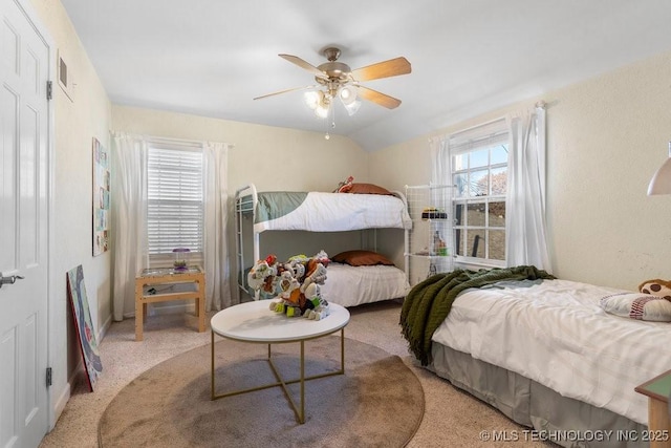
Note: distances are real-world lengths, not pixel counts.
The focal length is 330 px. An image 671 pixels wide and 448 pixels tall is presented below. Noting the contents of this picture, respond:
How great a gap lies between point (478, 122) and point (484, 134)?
0.58ft

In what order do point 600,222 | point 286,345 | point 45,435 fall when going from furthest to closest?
point 286,345 > point 600,222 > point 45,435

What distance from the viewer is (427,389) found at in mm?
2248

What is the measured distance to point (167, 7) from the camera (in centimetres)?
205

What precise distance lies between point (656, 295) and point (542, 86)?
6.03 feet

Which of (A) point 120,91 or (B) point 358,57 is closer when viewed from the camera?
(B) point 358,57

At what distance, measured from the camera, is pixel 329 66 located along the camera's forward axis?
7.78ft

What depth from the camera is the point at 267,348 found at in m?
2.93

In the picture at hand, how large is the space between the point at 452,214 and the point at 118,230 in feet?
12.3

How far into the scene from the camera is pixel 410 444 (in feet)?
5.57

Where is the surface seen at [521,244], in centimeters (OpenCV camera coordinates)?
(164, 18, 294)

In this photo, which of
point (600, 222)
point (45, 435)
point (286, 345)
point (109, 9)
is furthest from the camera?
point (286, 345)

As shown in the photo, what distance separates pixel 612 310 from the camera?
5.82 feet

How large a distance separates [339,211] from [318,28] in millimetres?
1937

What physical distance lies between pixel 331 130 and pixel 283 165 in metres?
0.87

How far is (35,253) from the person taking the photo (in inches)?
63.6

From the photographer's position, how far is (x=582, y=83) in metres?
2.60

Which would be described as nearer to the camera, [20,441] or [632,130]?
[20,441]

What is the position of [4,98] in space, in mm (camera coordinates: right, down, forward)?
(-1316, -501, 1329)

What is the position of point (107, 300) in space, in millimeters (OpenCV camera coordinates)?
(-2405, 807, 3523)

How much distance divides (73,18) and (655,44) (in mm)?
3764

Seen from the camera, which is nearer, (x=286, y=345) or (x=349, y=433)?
(x=349, y=433)

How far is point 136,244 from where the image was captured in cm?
378
